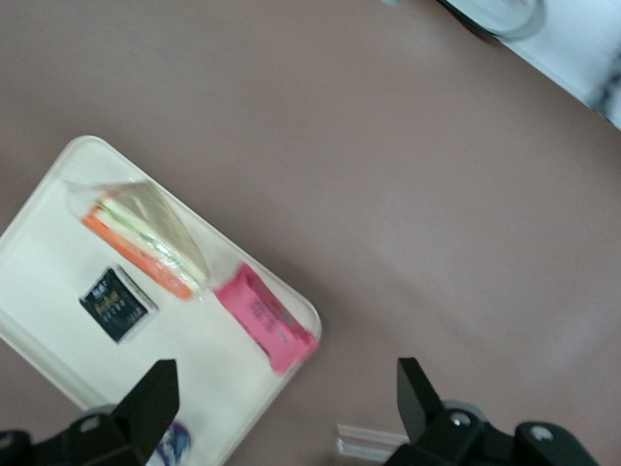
- Lateral shift needed to align the end effector with the tray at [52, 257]?
- Left 32.0 centimetres.
- Estimate how much forward motion is left before the fingertips come level with the tray.
- 30.8 centimetres.
